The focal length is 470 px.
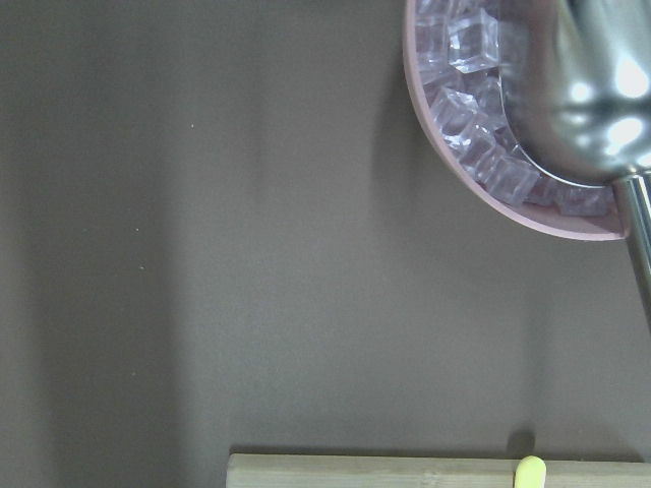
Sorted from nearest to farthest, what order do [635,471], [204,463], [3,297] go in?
[3,297] → [204,463] → [635,471]

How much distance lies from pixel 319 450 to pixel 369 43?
0.28 metres

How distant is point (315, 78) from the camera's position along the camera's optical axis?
29.5cm

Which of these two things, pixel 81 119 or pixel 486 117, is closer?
pixel 486 117

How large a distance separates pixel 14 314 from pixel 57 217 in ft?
0.24

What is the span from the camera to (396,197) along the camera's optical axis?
31.4 cm

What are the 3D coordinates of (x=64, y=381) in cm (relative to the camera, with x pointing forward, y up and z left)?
(31.7, -9.4, 17.7)

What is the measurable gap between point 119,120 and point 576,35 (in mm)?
256

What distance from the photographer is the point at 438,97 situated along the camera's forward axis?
0.24 meters

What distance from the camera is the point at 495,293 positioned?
0.33m

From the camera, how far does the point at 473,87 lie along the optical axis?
246 millimetres

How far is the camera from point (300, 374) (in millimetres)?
332

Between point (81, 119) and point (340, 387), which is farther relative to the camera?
point (340, 387)

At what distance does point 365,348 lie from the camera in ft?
1.09

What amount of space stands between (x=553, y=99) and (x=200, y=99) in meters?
0.20

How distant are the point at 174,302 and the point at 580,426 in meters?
0.32

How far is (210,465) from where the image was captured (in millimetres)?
339

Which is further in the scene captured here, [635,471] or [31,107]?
[635,471]

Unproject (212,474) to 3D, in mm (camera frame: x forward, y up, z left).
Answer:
(341, -168, 83)

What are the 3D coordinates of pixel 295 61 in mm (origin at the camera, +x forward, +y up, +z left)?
(292, 112, 19)

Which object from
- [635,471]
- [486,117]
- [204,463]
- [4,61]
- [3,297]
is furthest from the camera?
[635,471]

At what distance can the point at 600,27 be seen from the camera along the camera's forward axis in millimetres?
221

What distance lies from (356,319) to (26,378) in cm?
22.6
